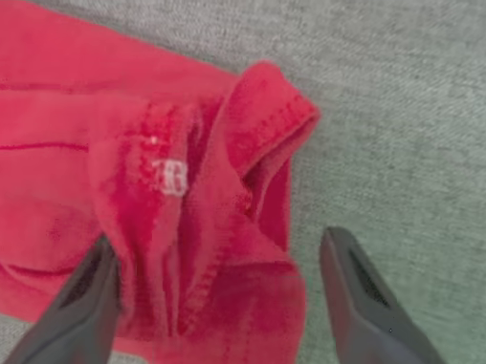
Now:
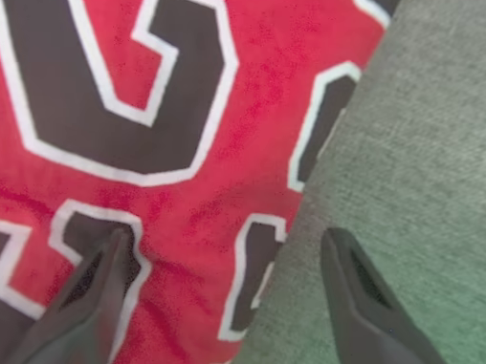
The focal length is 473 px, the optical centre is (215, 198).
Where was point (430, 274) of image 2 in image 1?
[304, 84]
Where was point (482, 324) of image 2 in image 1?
[354, 113]
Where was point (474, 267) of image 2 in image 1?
[337, 67]
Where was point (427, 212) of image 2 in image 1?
[291, 32]
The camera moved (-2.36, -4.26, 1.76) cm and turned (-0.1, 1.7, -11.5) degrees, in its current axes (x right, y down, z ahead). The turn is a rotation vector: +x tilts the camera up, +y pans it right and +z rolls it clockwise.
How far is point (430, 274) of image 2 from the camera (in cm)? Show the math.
Same point in image 1: (304, 84)
Lens distortion: small
Corrected for the turn = (304, 84) rotated by (0.1, -1.7, 11.5) degrees = (311, 102)
Disparity in y = 102 - 274 = -172 px
Pixels from centre = 102 - 198 = -96 px
Depth = (focal length * move down - pixels from centre * move ahead) / disparity = (473 * (-4.26) - (-96) * 1.76) / (-172) = (-2014.98 - (-168.96)) / (-172) = -1846.02 / (-172) = 10.7 cm
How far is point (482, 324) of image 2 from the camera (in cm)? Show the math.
Same point in image 1: (354, 113)
Lens distortion: small
Corrected for the turn = (354, 113) rotated by (0.1, -1.7, 11.5) degrees = (353, 141)
Disparity in y = 141 - 324 = -183 px
Pixels from centre = 141 - 198 = -57 px
Depth = (focal length * move down - pixels from centre * move ahead) / disparity = (473 * (-4.26) - (-57) * 1.76) / (-183) = (-2014.98 - (-100.32)) / (-183) = -1914.66 / (-183) = 10.5 cm
